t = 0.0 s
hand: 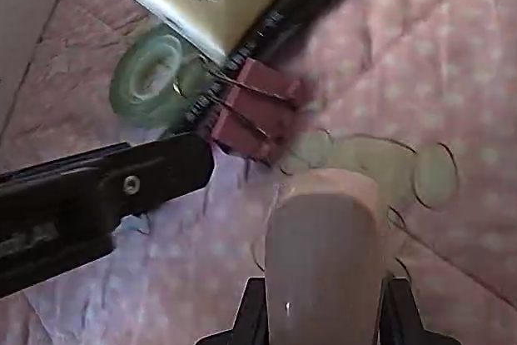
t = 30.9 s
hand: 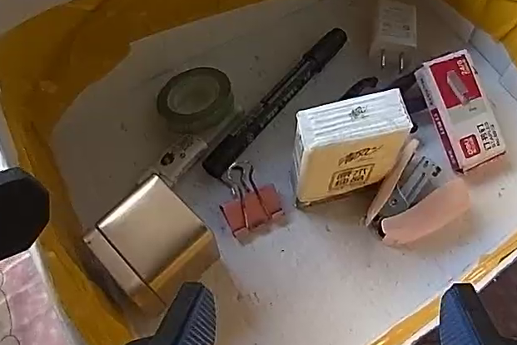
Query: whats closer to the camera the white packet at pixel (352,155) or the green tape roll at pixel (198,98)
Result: The white packet
